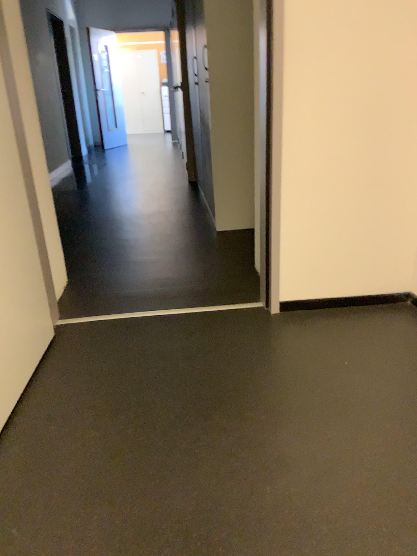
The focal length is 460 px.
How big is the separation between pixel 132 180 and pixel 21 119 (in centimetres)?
337

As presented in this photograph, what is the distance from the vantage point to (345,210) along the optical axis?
6.00ft

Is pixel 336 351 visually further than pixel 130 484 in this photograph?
Yes

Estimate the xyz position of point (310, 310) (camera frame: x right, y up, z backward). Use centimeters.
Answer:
(44, -16, -195)

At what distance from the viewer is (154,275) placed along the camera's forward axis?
2404mm

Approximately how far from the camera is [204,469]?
1.16 metres

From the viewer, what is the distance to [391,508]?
1.02 m

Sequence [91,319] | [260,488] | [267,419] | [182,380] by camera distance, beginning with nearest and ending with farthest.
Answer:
[260,488] → [267,419] → [182,380] → [91,319]

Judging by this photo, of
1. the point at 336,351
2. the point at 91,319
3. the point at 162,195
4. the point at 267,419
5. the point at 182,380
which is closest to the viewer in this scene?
the point at 267,419

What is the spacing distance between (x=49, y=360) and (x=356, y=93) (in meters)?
1.47

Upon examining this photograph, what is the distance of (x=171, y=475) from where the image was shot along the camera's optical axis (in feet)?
3.75

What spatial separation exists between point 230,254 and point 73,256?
944 mm

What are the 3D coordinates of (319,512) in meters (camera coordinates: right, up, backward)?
(0.25, -0.53, -1.02)

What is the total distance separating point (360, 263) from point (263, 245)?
1.47 feet

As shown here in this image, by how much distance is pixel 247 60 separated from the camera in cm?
284

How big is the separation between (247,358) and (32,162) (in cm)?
121

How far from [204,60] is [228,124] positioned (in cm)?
40

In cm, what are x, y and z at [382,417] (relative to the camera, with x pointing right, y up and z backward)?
(49, -41, -130)

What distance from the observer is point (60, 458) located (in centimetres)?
121

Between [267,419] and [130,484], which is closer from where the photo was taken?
[130,484]

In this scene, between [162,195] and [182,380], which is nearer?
[182,380]

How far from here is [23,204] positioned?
1.58m

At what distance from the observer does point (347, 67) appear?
5.37 ft
